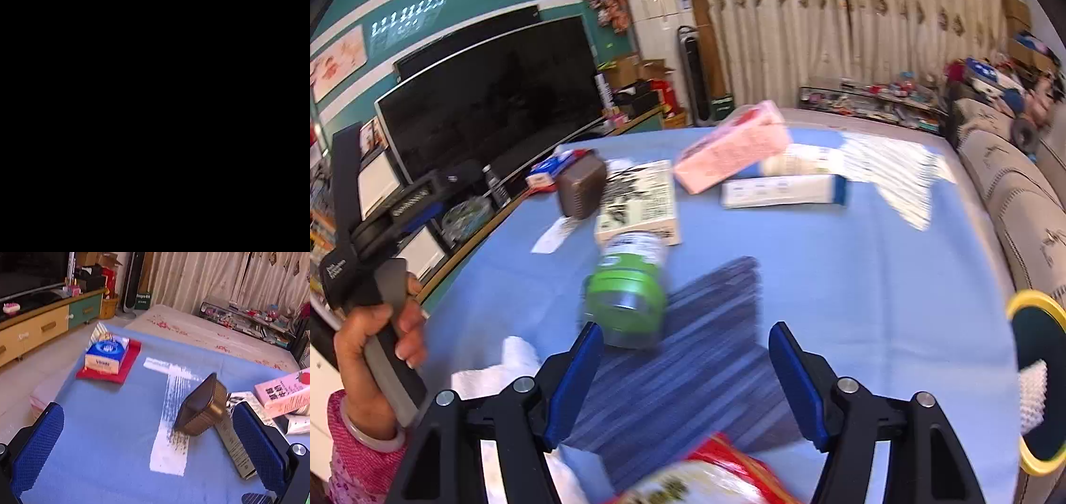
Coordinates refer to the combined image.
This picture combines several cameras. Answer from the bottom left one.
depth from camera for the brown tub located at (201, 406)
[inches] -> About 9.0 in.
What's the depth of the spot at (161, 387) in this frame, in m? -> About 0.310 m.
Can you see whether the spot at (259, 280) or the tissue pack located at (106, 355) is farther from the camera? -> The spot at (259, 280).
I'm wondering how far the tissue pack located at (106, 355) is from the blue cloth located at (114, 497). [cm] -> About 19.1 cm.
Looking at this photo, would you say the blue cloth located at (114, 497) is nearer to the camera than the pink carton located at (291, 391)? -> Yep.
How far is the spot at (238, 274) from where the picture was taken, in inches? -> About 92.2 in.
